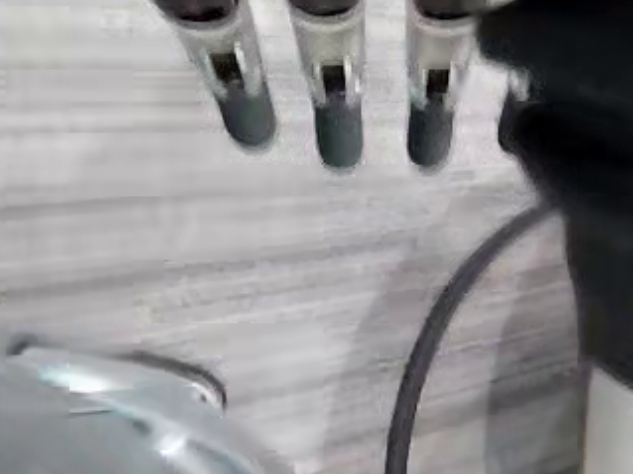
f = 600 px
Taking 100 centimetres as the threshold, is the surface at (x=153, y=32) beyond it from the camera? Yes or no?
no
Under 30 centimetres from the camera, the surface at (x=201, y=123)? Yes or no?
no
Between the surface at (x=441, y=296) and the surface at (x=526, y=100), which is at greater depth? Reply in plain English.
I think the surface at (x=441, y=296).
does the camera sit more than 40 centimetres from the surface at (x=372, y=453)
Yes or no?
yes
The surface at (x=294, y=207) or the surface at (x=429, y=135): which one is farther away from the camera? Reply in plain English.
That would be the surface at (x=294, y=207).
